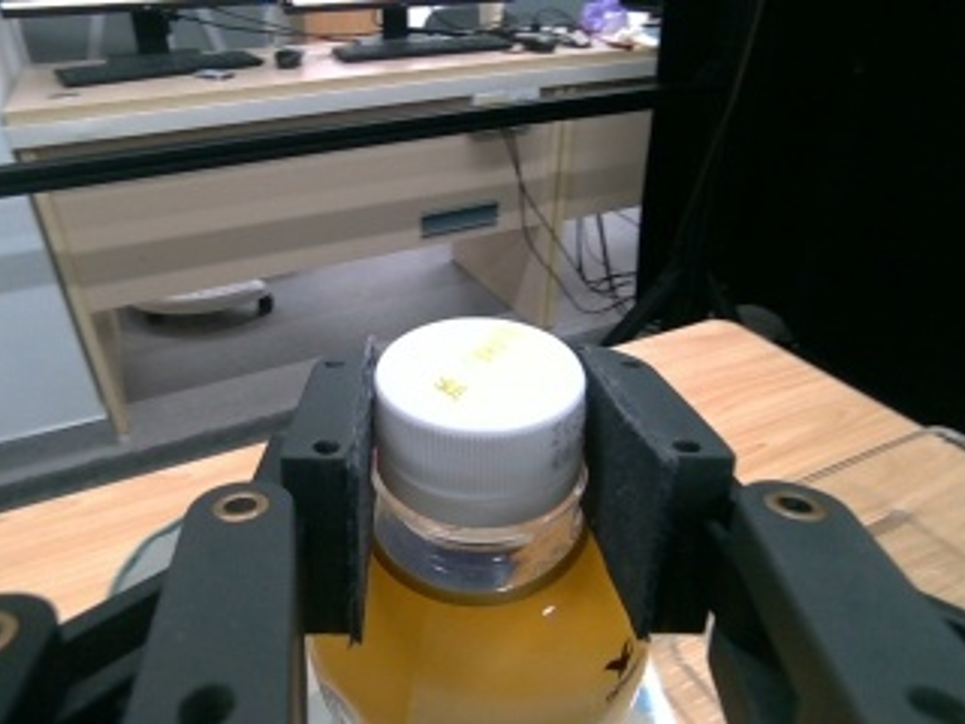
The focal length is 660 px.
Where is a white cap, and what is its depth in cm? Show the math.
Pixel: (480, 378)
Edge pixels: (375, 422), (583, 422)
Apparent size = 583 - 375 = 208 px
Physical size ≈ 2.6 cm
Depth = focal length · physical size / apparent size = 660 · 2.6 / 208 = 8.2 cm
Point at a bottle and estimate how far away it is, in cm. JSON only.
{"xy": [502, 641], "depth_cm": 8.2}
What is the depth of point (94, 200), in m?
1.307
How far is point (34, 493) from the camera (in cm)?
139.5
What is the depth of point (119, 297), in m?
1.419
